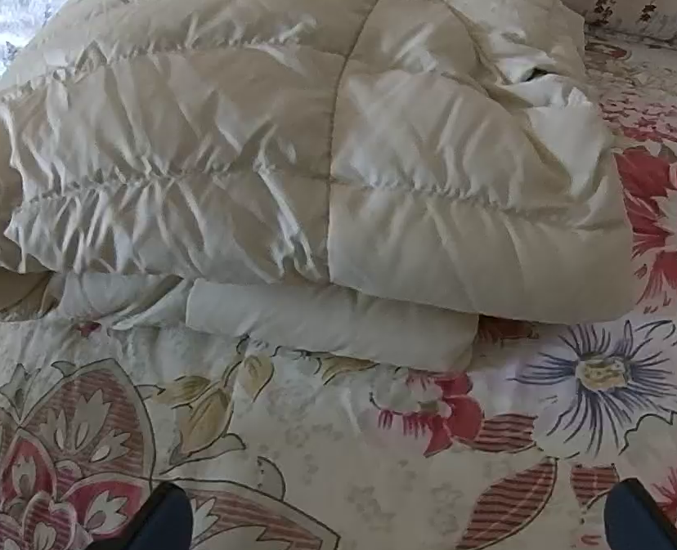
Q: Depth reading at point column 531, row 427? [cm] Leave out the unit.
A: 13.2
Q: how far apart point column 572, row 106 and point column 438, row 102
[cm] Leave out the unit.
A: 4.0
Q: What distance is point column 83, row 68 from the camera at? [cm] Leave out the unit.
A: 14.2
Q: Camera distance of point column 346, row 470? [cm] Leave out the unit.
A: 13.1
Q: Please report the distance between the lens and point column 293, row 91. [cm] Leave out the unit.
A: 13.5
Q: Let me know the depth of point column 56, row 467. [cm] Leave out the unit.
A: 14.4
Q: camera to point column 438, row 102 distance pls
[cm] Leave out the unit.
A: 12.9
